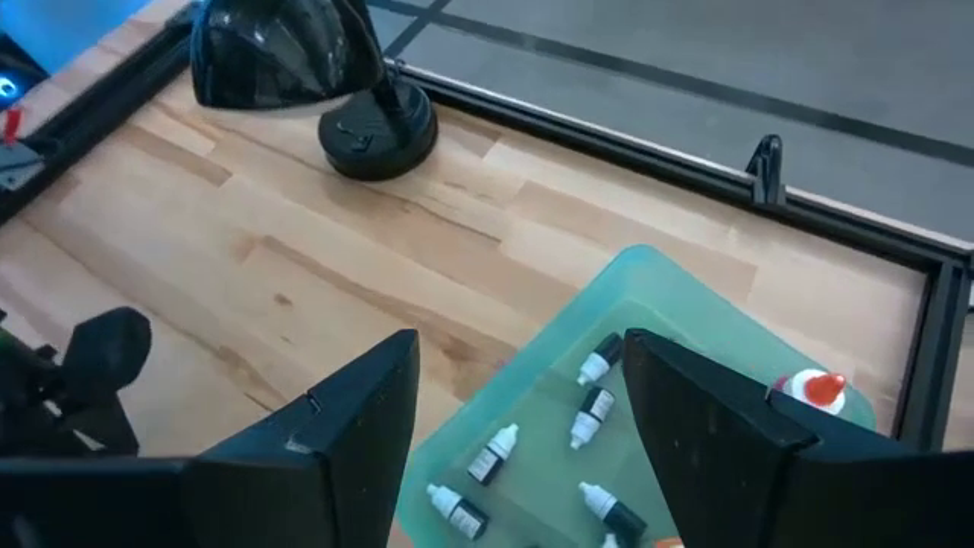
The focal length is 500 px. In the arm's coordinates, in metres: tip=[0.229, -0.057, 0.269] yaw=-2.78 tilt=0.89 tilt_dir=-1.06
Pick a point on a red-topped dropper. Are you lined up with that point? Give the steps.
Red-topped dropper: at (819, 391)
Where the gripper would land, going straight down: (573, 492)
Gap right in the picture ≈ 0.140 m
Gap up in the picture ≈ 0.039 m
Picture right, in the arm's axes = (cos(yaw), sin(yaw)) = (cos(-2.78), sin(-2.78)) = (-0.935, -0.354)
Picture up, in the arm's axes = (-sin(yaw), cos(yaw)) = (0.354, -0.935)
Move = gap right × picture right + gap up × picture up = 0.140 × (-0.935, -0.354) + 0.039 × (0.354, -0.935) = (-0.117, -0.086) m
New position = tip + move = (0.229, -0.057) + (-0.117, -0.086) = (0.112, -0.143) m
Length of the move = √((-0.117)² + (-0.086)²) = 0.145 m
Lined up (within 0.02 m)? 0.145 ≥ 0.02, so no
